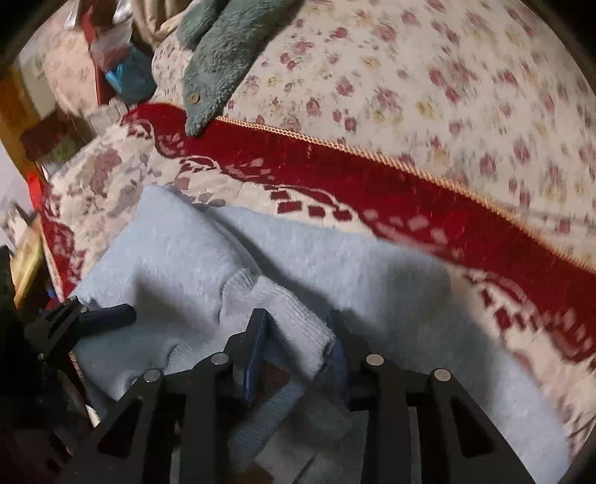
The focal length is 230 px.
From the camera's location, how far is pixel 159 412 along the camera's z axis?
0.163 feet

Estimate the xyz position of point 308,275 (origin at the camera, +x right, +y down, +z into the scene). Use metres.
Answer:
(0.009, 0.012, 0.147)

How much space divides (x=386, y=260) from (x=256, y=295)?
0.269ft

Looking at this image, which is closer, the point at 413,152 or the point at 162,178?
the point at 413,152

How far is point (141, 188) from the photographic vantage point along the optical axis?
394 millimetres

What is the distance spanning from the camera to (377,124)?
0.253 metres

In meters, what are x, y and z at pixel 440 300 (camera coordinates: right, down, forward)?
(0.095, 0.028, 0.125)

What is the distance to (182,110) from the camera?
17.39 inches

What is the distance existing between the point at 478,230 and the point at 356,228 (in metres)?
0.155

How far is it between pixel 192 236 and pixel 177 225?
0.020 metres

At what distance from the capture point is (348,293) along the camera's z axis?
136mm

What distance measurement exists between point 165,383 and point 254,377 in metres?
0.033

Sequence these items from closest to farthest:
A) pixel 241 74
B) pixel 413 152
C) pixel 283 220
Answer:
pixel 283 220
pixel 413 152
pixel 241 74

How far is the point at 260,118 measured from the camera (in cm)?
35.2

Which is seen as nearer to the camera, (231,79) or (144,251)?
(144,251)

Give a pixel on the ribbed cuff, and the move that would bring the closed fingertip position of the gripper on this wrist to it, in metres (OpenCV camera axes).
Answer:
(283, 317), offset (-0.006, -0.008, -0.023)

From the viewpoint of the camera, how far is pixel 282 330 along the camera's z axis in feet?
0.342

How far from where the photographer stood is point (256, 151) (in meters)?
0.364
